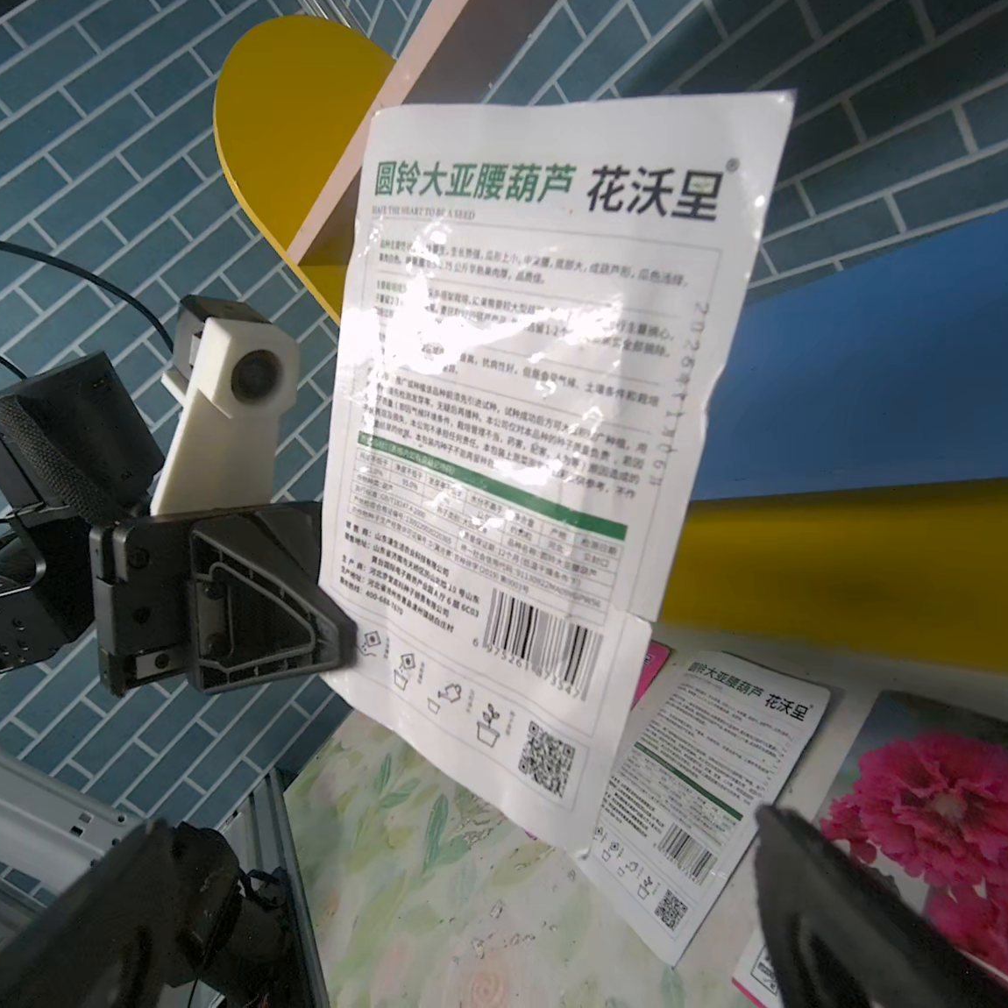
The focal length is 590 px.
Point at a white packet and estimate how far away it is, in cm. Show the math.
Position in the image: (555, 231)
Opposite edges: (420, 751), (585, 103)
Size in the image = √((585 - 420)² + (751 - 103)²) = 669 px
Physical size ≈ 16.5 cm
Depth = focal length × physical size / size in the image = 590 × 16.5 / 669 = 14.6 cm
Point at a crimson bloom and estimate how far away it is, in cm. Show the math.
Position in the image: (940, 805)
Opposite edges: (921, 878), (965, 737)
Size in the image = √((965 - 921)² + (878 - 737)²) = 148 px
Physical size ≈ 7.1 cm
Depth = focal length × physical size / size in the image = 590 × 7.1 / 148 = 28.3 cm
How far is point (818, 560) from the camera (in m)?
0.435
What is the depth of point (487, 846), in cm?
46.8
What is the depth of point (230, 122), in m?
0.455
